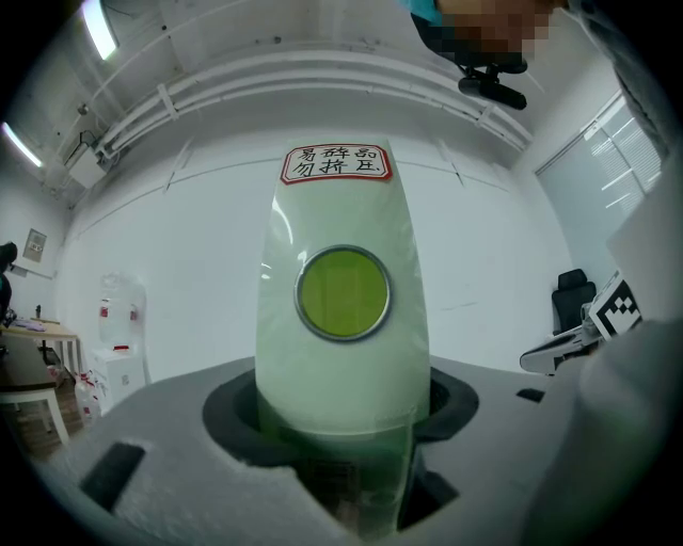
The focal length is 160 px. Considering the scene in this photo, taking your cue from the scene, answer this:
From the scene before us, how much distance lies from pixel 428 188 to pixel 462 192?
0.37m

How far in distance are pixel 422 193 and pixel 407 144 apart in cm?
63.7

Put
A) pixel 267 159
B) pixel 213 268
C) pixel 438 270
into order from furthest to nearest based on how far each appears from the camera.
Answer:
pixel 267 159 > pixel 438 270 > pixel 213 268

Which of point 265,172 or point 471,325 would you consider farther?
point 265,172

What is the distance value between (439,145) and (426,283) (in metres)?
1.52

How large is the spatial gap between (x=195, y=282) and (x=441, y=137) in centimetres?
254.7

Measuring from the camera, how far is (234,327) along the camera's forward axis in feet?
2.24

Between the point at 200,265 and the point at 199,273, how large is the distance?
50mm

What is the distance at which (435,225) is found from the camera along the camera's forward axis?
943 millimetres

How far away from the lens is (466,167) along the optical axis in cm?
120.3

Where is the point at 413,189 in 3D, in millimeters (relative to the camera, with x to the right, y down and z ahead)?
(503, -579, 1006)

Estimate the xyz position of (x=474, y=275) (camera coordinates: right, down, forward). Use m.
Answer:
(0.868, 0.028, 0.882)

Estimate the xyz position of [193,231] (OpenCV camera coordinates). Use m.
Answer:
(-0.923, -0.247, 0.780)

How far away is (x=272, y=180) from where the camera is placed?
917 millimetres

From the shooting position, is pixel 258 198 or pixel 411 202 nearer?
pixel 258 198

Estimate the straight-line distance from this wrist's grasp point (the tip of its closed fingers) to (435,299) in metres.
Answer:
0.88

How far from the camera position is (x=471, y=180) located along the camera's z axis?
3.764 ft

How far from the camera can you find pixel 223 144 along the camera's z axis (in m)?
1.03

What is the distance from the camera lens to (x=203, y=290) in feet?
2.32

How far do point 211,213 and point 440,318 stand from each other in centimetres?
149.6

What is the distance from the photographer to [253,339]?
681mm

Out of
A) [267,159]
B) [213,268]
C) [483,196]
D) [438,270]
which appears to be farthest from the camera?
[483,196]

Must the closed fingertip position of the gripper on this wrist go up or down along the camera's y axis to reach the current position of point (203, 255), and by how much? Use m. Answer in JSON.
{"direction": "up", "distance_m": 0.145}

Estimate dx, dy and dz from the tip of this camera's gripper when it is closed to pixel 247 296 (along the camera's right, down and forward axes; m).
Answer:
(-0.476, 0.073, 0.615)

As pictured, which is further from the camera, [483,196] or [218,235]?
[483,196]

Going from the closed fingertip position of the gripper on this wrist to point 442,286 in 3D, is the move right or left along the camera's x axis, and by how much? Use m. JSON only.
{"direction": "right", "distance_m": 0.571}

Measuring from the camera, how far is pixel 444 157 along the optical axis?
1.20 metres
